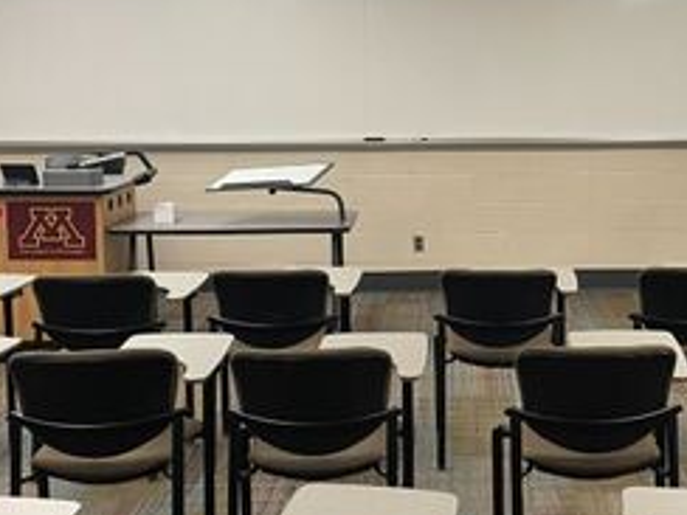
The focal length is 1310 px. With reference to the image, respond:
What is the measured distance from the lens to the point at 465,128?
9253 millimetres

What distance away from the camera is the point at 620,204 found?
924 cm

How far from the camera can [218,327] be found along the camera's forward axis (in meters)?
5.54

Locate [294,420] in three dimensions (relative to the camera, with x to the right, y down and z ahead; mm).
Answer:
(-140, 475, 3847)

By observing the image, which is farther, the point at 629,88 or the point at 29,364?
the point at 629,88

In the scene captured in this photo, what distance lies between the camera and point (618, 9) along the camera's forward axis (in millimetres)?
9035

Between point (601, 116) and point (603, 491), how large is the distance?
477cm

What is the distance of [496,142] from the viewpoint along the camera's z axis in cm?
923

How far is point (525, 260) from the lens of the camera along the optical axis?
9357 millimetres

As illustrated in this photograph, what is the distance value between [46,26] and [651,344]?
21.2 ft

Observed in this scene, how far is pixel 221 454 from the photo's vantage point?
5392mm

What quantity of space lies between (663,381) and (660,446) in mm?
269

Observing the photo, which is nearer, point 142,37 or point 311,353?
point 311,353

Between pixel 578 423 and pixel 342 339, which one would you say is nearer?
pixel 578 423

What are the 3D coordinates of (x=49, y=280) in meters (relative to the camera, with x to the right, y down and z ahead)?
(-1.16, 0.09, 5.33)

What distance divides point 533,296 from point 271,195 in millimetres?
4390

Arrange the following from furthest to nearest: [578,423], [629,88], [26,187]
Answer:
[629,88]
[26,187]
[578,423]

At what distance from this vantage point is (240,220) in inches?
299

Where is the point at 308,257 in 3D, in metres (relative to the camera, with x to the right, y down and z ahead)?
(-0.25, 0.00, 9.51)

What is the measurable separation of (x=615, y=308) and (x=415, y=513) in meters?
6.26

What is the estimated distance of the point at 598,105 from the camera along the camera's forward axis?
9.15 m

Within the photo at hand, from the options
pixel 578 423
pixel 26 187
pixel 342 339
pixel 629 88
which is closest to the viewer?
pixel 578 423

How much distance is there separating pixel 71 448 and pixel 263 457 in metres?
0.56
